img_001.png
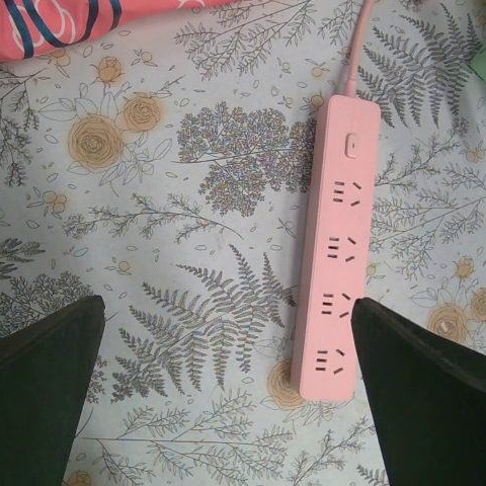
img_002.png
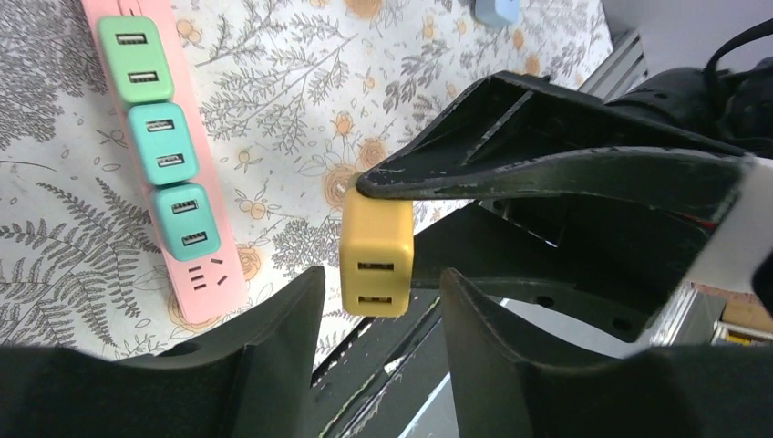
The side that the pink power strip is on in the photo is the left.
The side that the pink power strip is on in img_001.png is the right.
